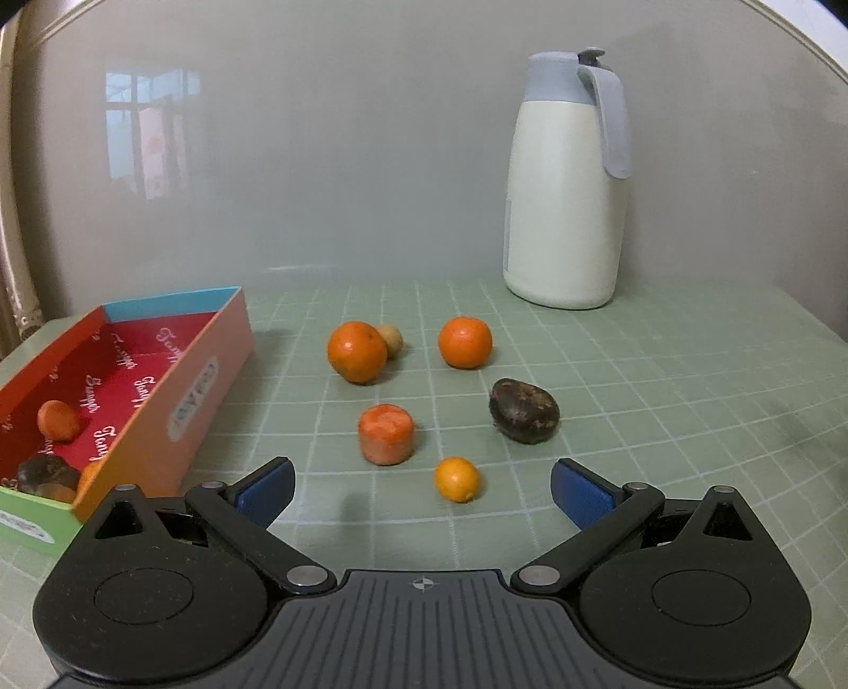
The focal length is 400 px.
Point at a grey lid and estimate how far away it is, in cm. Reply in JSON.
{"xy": [555, 79], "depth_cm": 27.9}
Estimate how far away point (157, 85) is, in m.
0.331
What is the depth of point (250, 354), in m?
0.313
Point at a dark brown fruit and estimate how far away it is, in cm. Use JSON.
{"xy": [523, 417], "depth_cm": 20.3}
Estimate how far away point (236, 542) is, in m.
0.068
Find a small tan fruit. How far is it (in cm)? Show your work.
Position in the image: (391, 339)
Edge pixels: (384, 323), (398, 355)
Size in pixels = sqrt((398 - 384)^2 + (355 - 323)^2) = 35 px
Actual size ≈ 2.6 cm
Distance = focal length * actual size / size in pixels = 400 * 2.6 / 35 = 29.7 cm
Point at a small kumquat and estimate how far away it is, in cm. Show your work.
Position in the image: (457, 478)
Edge pixels: (434, 480), (483, 480)
Size in pixels = 483 - 434 = 49 px
Actual size ≈ 2.3 cm
Distance = focal length * actual size / size in pixels = 400 * 2.3 / 49 = 18.8 cm
